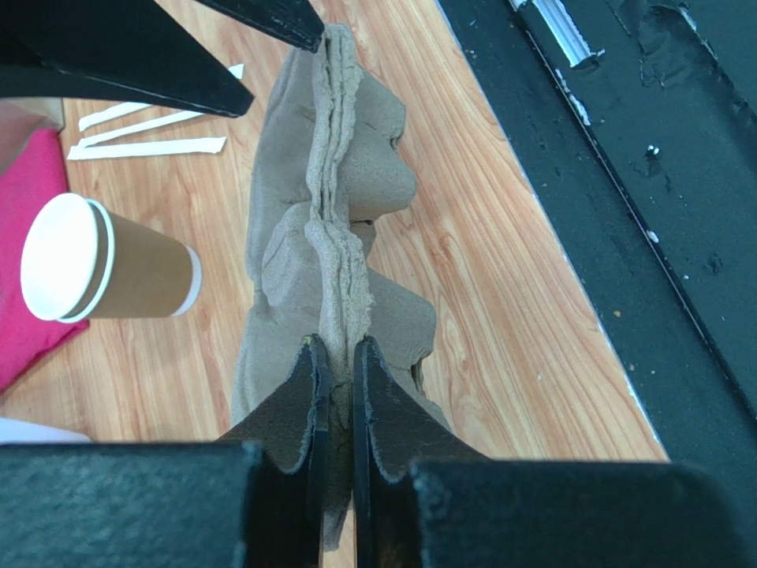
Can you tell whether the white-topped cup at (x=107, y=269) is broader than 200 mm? Nope
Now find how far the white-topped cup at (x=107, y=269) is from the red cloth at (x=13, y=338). I get 28.6 cm.
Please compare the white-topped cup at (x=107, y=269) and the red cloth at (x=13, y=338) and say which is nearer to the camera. The white-topped cup is in front.
